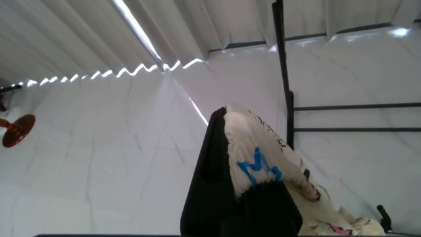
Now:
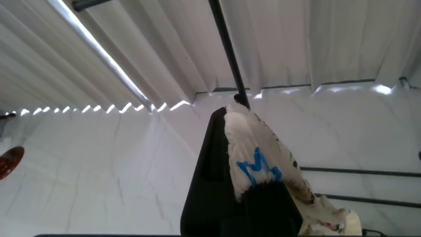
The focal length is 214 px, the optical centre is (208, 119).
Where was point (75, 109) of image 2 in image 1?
[83, 77]
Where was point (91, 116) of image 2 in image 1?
[101, 81]
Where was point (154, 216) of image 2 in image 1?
[176, 163]
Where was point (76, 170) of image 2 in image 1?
[91, 131]
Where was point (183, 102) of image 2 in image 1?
[196, 60]
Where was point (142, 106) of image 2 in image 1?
[154, 66]
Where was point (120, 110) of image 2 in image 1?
[131, 73]
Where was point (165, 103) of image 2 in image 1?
[178, 61]
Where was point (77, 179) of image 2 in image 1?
[93, 138]
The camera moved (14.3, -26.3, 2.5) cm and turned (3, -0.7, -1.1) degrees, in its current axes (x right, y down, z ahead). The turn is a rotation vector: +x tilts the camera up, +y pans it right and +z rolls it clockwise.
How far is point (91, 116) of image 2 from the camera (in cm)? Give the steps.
Same point in image 1: (101, 81)
Lens distortion: small
With the camera's turn undone = (101, 81) rotated by (-3, 0.7, 1.1) degrees = (106, 91)
Shift in y = 91 - 116 = -25 px
Pixels from centre = 91 - 119 = -28 px
Depth = (focal length · move down - pixels from centre · move ahead) / shift = (214 · (-26.3) - (-28) · 2.5) / (-25) = (-5628.2 - (-70)) / (-25) = -5558.2 / (-25) = 222.3 cm
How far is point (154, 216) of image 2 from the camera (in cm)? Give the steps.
Same point in image 1: (176, 163)
Lens distortion: small
With the camera's turn undone = (176, 163) rotated by (-3, 0.7, 1.1) degrees = (177, 174)
Shift in y = 174 - 216 = -42 px
Pixels from centre = 174 - 119 = 55 px
Depth = (focal length · move down - pixels from centre · move ahead) / shift = (214 · (-26.3) - 55 · 2.5) / (-42) = (-5628.2 - 137.5) / (-42) = -5765.7 / (-42) = 137.3 cm
